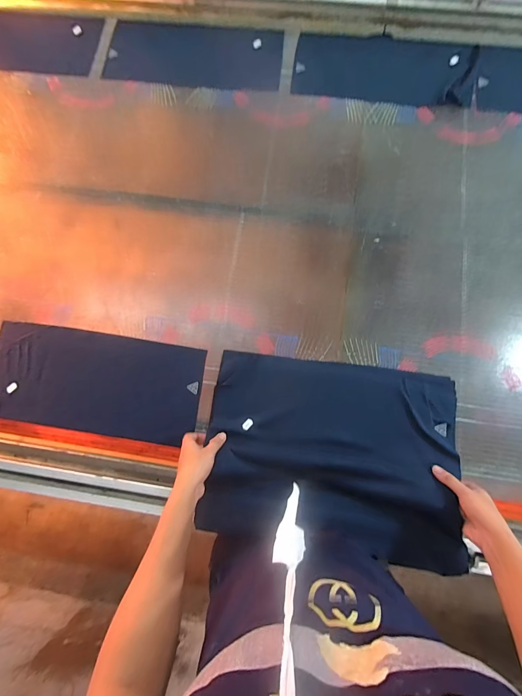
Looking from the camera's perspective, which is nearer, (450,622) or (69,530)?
(450,622)

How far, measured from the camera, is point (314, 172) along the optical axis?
2.596ft

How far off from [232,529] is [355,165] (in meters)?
0.839

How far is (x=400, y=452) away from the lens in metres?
0.626

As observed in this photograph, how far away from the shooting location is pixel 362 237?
2.476 feet

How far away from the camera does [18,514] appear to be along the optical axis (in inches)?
56.22

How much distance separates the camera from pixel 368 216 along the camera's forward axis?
0.763 meters

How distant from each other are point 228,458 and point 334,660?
0.384m

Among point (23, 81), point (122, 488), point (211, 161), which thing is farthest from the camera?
point (23, 81)

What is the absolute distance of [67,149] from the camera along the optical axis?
838 mm

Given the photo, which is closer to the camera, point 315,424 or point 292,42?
point 315,424

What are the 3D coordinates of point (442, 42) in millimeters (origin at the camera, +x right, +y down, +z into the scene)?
(500, -839, 902)

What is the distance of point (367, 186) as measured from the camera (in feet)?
2.541

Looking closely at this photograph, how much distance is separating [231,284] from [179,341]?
17.1cm

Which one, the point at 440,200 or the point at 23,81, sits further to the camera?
the point at 23,81

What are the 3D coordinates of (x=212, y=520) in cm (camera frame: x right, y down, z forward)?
(-8.7, 31.0, 58.8)

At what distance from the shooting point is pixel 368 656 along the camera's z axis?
0.262 meters

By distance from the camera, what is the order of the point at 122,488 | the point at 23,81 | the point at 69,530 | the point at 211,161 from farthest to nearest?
the point at 69,530 > the point at 23,81 > the point at 211,161 > the point at 122,488

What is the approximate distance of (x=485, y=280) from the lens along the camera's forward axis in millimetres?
710

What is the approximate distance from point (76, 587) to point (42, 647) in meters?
0.310

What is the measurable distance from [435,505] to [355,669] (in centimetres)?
40.4

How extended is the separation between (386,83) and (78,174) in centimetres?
84.9

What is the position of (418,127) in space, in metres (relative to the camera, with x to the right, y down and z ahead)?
(0.387, -0.541, 0.805)
